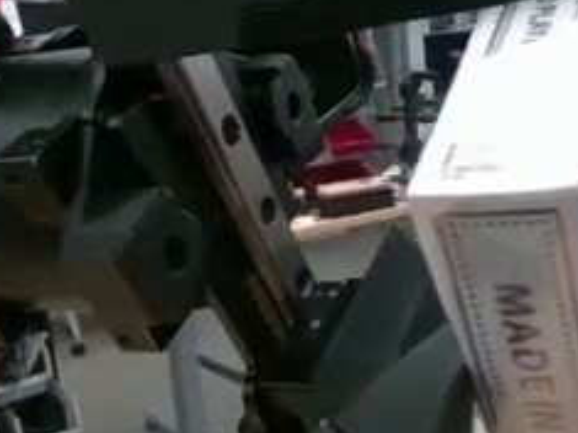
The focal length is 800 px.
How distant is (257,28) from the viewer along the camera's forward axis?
4.88 inches

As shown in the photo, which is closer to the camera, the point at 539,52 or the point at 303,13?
the point at 539,52

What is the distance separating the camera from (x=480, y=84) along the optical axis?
9.5 centimetres

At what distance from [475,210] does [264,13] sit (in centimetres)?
5.8

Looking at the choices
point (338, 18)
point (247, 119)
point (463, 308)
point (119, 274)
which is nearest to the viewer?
point (463, 308)

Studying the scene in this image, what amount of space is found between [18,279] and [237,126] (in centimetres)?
5.4

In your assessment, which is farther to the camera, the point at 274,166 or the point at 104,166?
the point at 274,166

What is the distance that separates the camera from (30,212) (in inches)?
6.49

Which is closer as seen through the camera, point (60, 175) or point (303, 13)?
point (303, 13)

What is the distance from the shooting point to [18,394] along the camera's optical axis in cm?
225.4

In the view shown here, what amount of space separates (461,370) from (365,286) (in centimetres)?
10.4

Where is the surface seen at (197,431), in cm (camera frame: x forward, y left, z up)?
(277.6, 28.5, -71.6)

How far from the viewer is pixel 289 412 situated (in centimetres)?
18.4

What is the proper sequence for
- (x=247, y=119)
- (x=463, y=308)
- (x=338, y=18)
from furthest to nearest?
1. (x=247, y=119)
2. (x=338, y=18)
3. (x=463, y=308)

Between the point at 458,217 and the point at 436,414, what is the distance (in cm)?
1.9

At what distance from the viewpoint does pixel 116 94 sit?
0.545ft

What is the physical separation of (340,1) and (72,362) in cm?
393.4

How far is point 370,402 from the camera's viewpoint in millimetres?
79

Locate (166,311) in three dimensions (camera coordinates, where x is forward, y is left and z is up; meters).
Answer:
(0.168, 0.023, -0.019)

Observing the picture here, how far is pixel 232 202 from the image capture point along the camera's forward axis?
0.581 feet

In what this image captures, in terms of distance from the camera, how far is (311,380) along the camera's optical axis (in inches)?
7.01

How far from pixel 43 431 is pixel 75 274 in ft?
7.525

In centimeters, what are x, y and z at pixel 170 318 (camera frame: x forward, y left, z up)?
(16.9, 2.2, -2.1)
